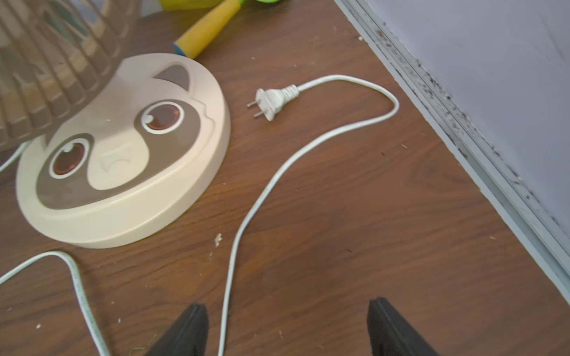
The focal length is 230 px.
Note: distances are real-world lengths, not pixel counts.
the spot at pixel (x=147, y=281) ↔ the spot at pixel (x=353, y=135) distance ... 23 cm
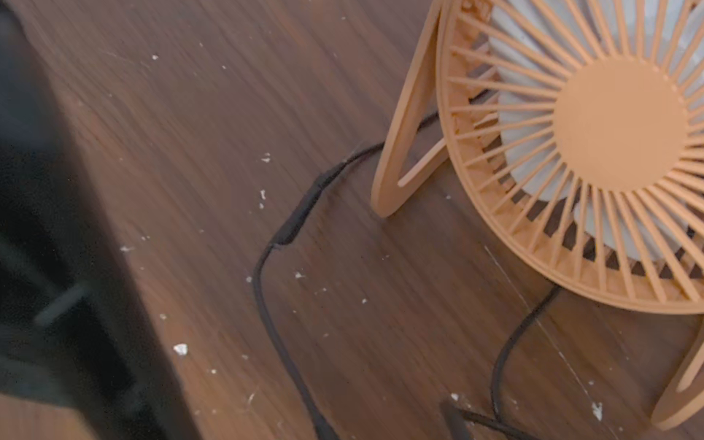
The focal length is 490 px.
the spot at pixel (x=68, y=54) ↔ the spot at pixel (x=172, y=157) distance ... 9 cm
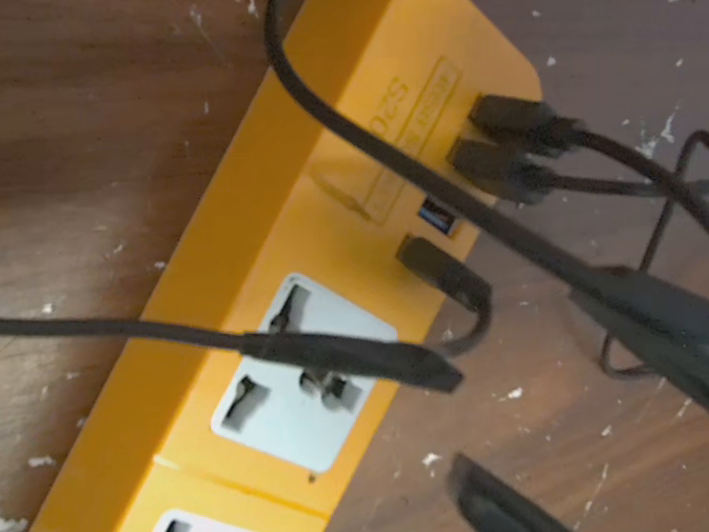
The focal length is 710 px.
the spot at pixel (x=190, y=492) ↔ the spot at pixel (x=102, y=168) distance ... 7 cm
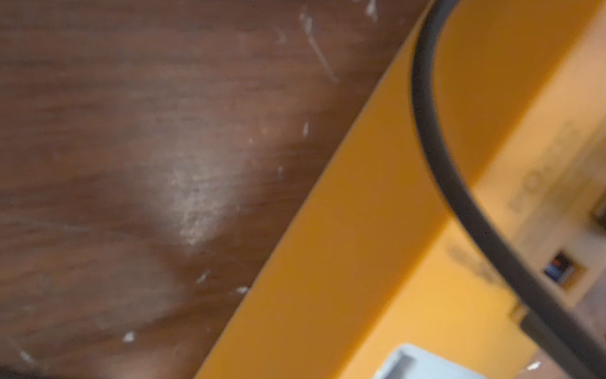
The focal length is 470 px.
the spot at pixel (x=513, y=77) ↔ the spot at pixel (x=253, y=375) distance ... 7 cm
